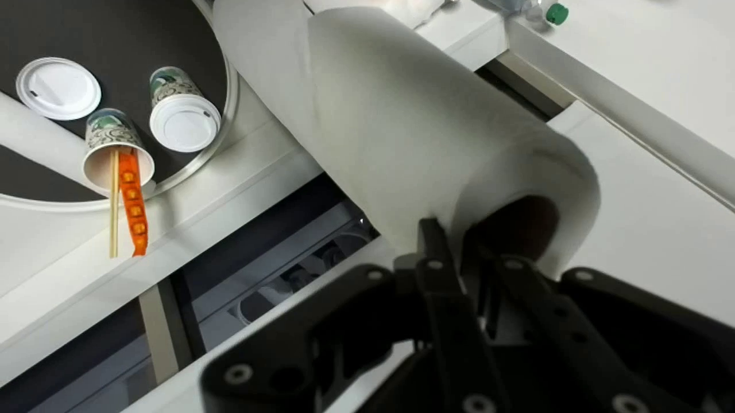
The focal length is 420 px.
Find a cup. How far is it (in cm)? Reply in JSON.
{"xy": [185, 115], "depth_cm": 57.1}
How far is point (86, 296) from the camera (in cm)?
75.7
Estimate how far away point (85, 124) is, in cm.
62.5
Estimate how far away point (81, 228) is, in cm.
75.7
